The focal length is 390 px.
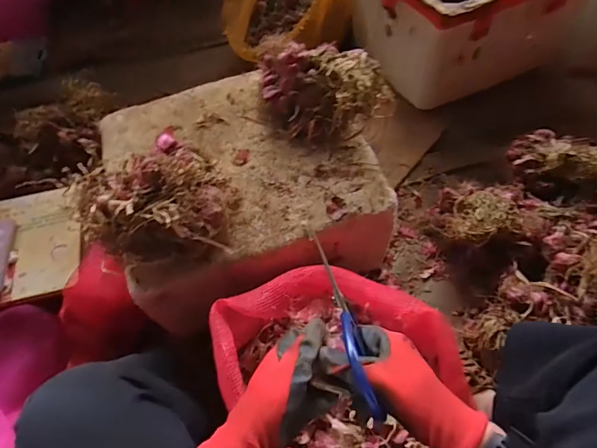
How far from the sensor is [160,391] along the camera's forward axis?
38.3 cm

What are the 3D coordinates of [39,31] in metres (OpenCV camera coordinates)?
(-1.003, -0.747, 1.505)

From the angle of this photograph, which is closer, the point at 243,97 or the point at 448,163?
the point at 243,97

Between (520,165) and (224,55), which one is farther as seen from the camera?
(224,55)

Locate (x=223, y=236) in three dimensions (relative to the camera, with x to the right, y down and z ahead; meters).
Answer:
(-0.115, 0.019, 0.598)

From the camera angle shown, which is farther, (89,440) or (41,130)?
(41,130)

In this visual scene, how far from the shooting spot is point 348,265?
2.487ft

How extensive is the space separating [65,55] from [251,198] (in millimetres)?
1249

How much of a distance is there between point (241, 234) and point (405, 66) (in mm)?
786

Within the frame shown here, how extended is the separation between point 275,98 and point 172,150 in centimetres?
19.9

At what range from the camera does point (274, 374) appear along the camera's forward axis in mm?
353

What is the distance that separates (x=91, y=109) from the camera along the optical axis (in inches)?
40.50

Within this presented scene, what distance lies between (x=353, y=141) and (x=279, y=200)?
0.173 m

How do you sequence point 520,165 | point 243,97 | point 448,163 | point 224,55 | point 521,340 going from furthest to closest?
point 224,55
point 448,163
point 520,165
point 243,97
point 521,340

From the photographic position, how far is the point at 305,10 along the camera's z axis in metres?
1.239

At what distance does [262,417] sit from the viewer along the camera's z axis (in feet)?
1.062

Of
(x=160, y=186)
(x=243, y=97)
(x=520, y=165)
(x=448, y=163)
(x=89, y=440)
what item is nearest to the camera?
(x=89, y=440)

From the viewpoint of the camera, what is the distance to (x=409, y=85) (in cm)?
111.7

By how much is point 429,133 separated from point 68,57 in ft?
4.311

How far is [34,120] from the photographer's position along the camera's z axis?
1.017 metres

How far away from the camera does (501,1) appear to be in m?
0.920

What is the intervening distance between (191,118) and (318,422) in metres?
0.566

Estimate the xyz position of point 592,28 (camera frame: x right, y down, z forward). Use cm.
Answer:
(93.6, -62.2, 123.7)
